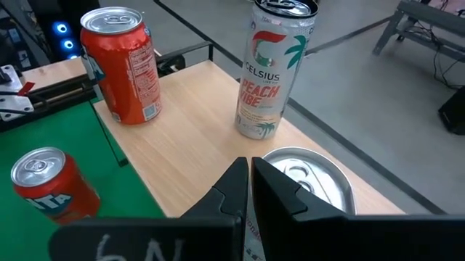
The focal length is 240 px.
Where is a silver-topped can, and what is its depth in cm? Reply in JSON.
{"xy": [283, 18], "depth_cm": 18.8}
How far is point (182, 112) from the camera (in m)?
0.318
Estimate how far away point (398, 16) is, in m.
2.214
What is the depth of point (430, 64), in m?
2.426
